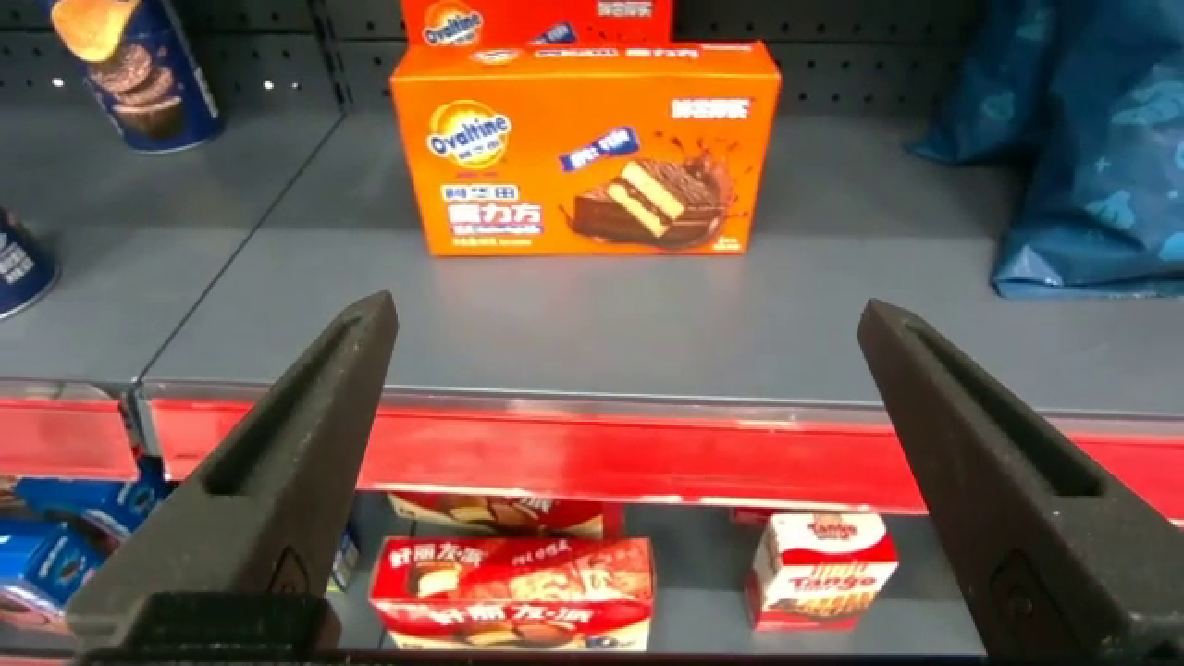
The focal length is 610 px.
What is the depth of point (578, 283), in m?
0.307
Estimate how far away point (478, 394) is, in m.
0.259
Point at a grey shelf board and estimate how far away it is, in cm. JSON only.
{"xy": [696, 330], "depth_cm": 28.1}
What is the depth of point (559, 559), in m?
0.499
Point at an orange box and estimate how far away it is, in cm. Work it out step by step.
Position in the image: (585, 148)
Endpoints: (406, 152), (765, 148)
Span in the image = sqrt((765 - 406)**2 + (152 - 148)**2) = 359 px
Physical span ~ 16.6 cm
Depth = focal length * physical span / span in the image = 610 * 16.6 / 359 = 28.2 cm
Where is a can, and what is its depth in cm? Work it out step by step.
Position in the image: (121, 36)
Endpoints: (88, 87), (186, 42)
Span in the image = sqrt((186 - 88)**2 + (87 - 42)**2) = 108 px
Physical span ~ 6.7 cm
Depth = focal length * physical span / span in the image = 610 * 6.7 / 108 = 37.8 cm
